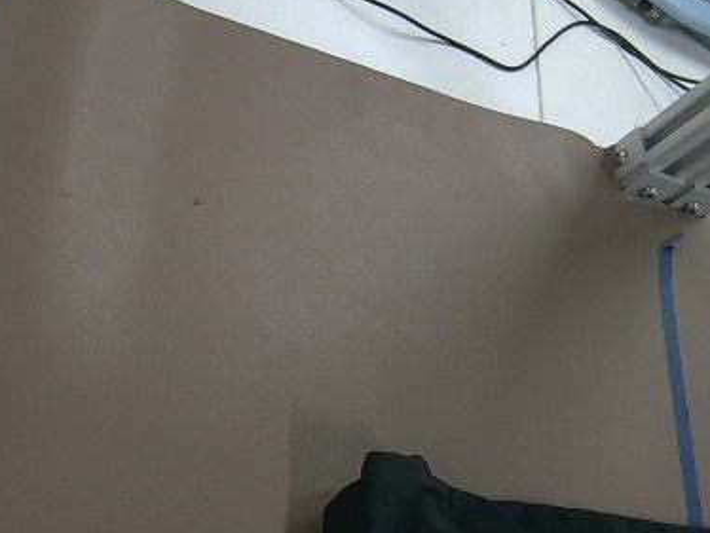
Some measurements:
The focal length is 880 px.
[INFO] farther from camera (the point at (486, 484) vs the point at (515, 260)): The point at (515, 260)
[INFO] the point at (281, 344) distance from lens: 0.396 m
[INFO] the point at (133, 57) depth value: 0.427 m
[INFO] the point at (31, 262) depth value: 0.356 m
